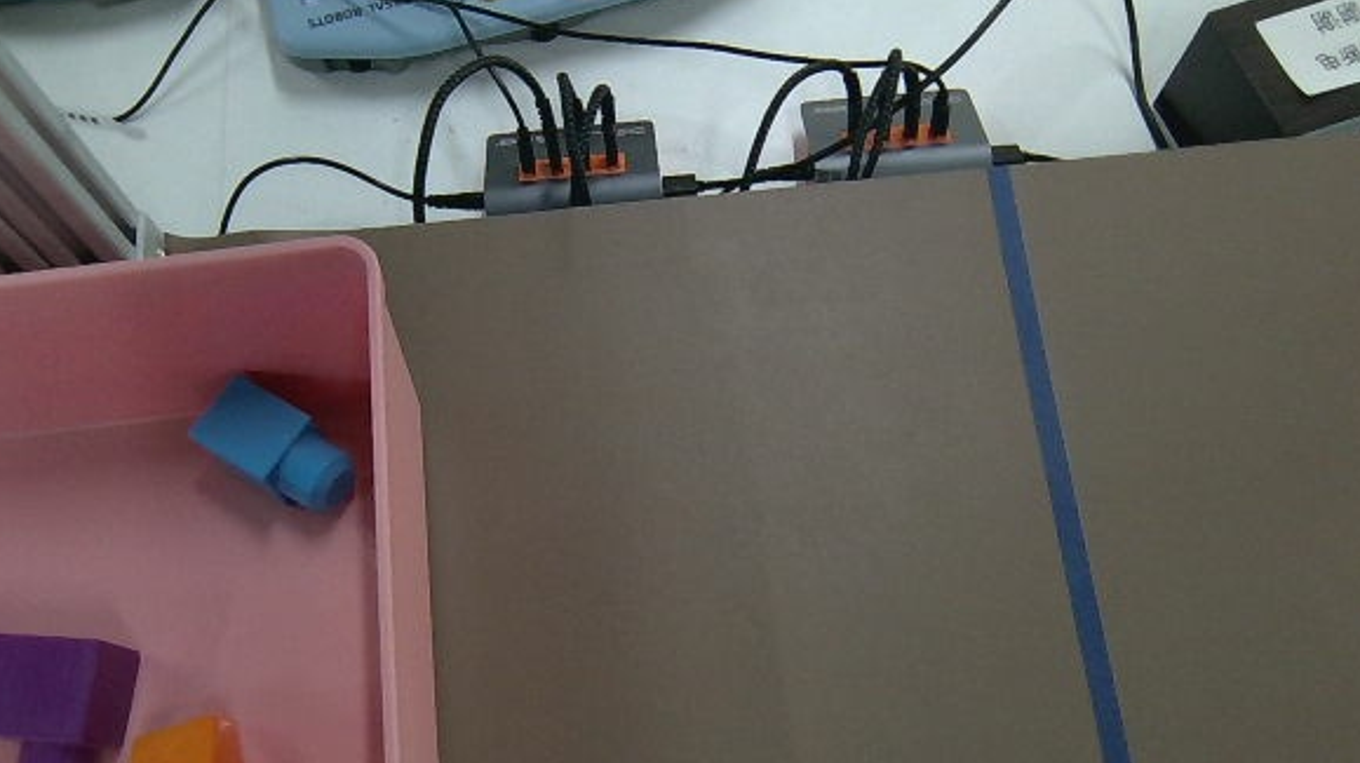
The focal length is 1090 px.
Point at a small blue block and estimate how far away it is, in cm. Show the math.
Location: (250, 430)
Edge pixels: (215, 405), (350, 494)
Size in pixels = √((350 − 215)² + (494 − 405)²) = 162 px
Real size ≈ 6.2 cm
Depth = focal length × real size / size in pixels = 1090 × 6.2 / 162 = 41.7 cm
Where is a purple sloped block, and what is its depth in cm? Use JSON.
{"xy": [45, 691], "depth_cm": 38.8}
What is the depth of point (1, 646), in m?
0.393
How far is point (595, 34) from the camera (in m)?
0.631
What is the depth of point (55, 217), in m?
0.420
